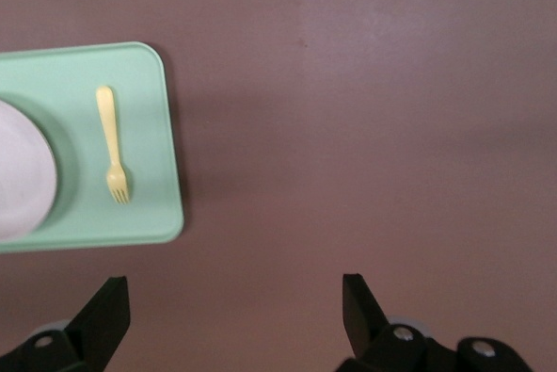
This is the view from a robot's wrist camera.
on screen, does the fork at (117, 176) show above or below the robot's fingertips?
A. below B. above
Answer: B. above
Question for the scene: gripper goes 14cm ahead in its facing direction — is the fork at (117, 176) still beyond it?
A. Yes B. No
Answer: A. Yes
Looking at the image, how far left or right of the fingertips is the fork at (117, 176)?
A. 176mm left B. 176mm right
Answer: A. 176mm left
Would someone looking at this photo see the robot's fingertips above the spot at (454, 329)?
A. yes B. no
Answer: A. yes
